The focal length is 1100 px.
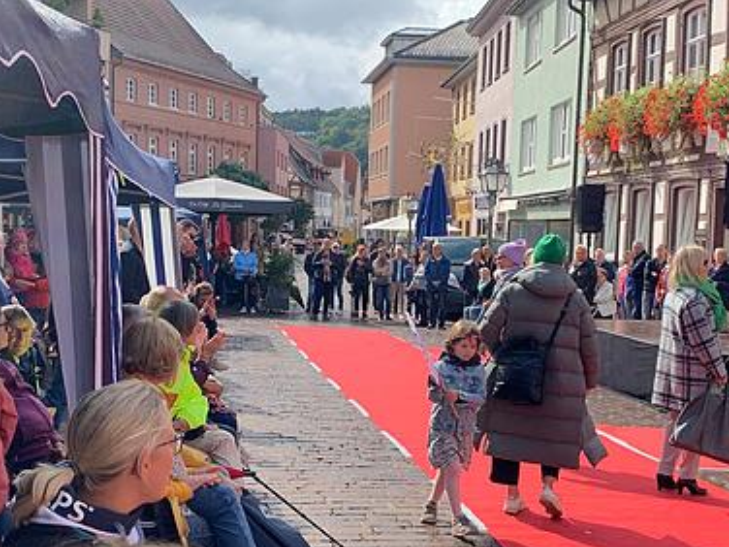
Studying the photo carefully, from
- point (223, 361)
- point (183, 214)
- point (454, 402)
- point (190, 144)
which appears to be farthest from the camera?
point (190, 144)

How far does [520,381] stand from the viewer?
689 centimetres

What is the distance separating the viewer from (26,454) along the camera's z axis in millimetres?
4634

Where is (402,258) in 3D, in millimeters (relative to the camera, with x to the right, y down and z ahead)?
(857, -324, 25082)

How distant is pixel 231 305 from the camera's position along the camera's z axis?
2503cm

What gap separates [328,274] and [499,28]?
19.6 meters

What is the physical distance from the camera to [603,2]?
25.6 metres

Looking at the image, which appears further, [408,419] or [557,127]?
[557,127]

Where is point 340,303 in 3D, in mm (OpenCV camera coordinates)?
(-592, 734, 26520)

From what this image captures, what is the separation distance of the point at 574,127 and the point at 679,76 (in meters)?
7.00

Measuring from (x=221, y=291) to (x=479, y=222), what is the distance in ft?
63.3

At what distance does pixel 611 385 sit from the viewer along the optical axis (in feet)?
45.1

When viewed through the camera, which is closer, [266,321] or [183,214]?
[183,214]

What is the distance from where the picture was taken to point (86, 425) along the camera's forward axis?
2.92 meters

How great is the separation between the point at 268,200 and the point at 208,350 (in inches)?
493

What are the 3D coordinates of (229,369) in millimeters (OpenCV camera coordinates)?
(-1799, 1282, 14522)

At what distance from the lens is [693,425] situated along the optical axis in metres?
7.64

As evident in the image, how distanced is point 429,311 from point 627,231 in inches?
187

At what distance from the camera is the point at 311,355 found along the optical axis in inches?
652

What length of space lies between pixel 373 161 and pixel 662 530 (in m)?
65.0

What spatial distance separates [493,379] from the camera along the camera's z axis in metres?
7.01

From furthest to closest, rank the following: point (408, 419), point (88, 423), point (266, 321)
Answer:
point (266, 321)
point (408, 419)
point (88, 423)

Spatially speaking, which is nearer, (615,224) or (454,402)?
(454,402)
